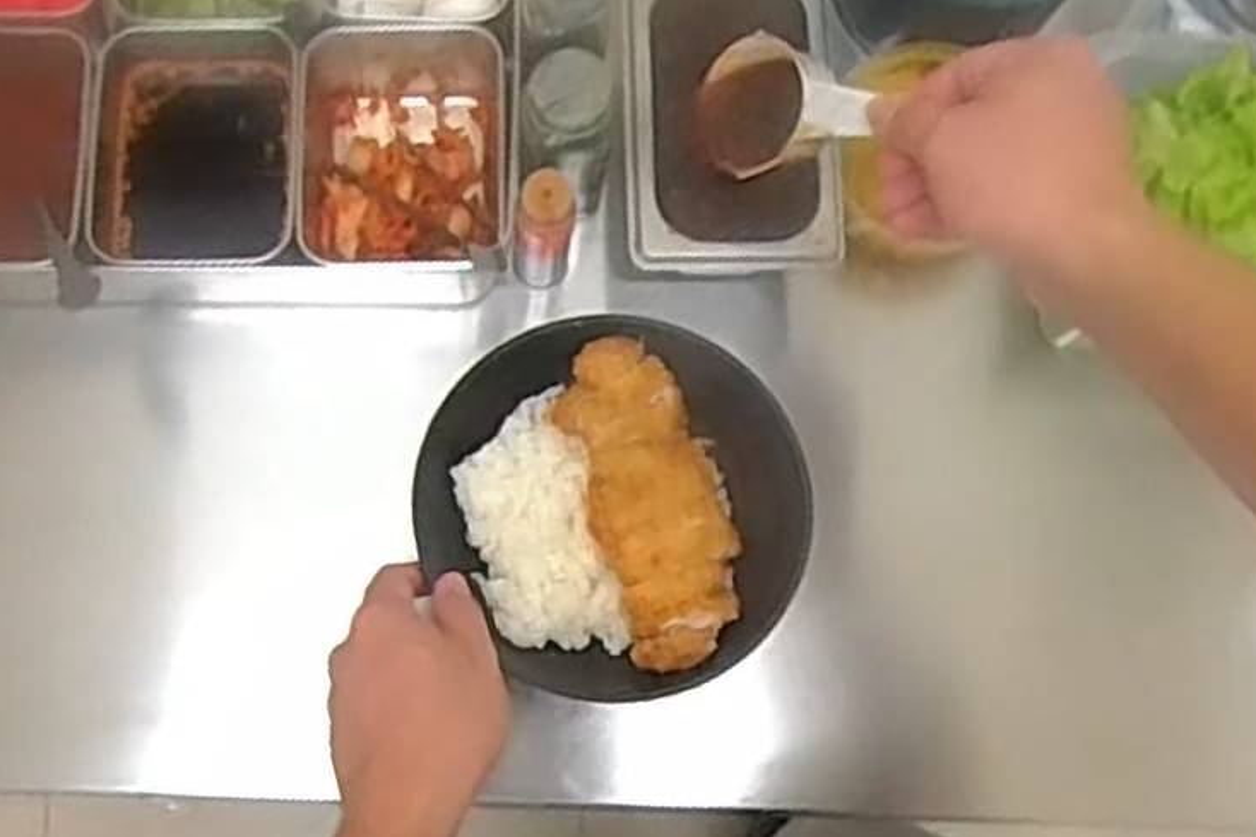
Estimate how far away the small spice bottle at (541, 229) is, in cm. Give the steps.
Opposite edges: (547, 168), (543, 290)
Real span ≈ 6.2 cm
Apparent span = √((547 - 543)² + (290 - 168)²) = 122 px
Focal length ≈ 1260 px
Distance = focal length × real span / apparent span = 1260 × 6.2 / 122 = 64.0 cm
